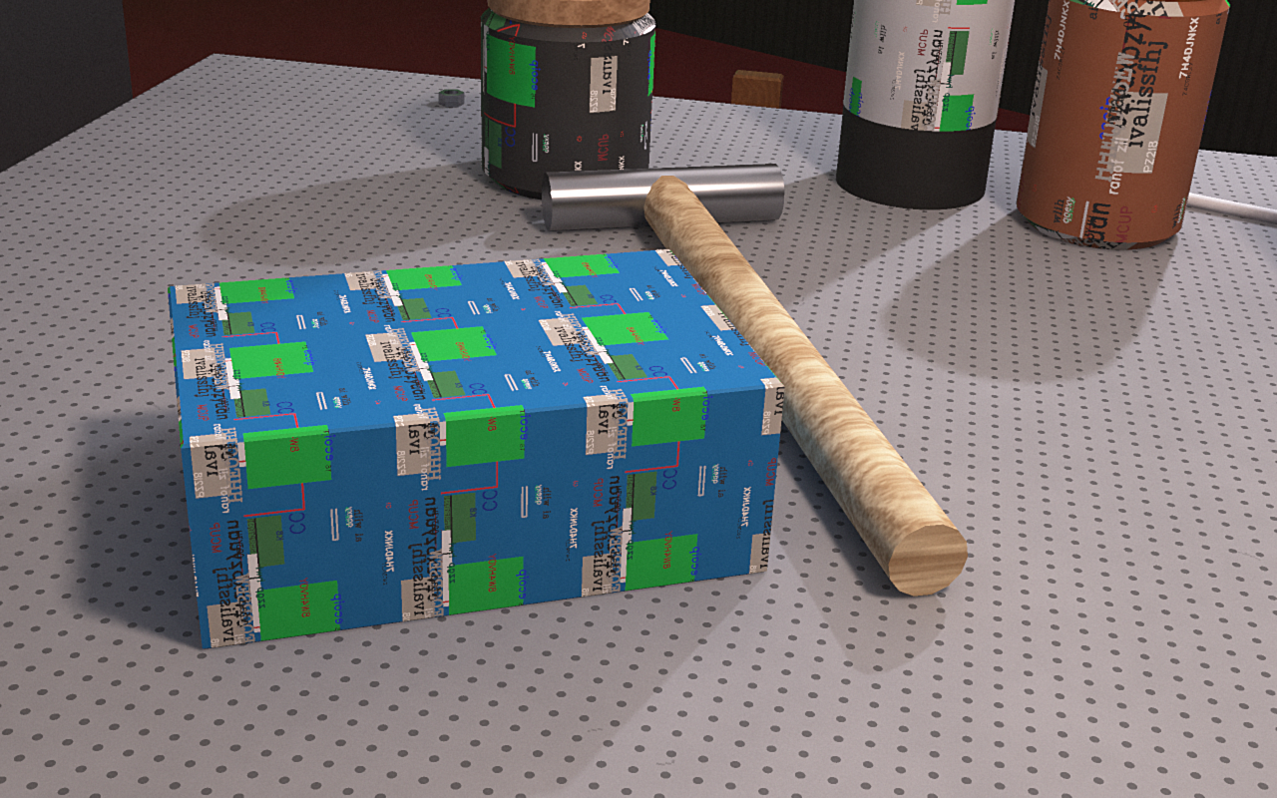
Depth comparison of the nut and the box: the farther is the nut.
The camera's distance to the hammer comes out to 0.523 meters.
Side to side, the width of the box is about 0.164 meters.
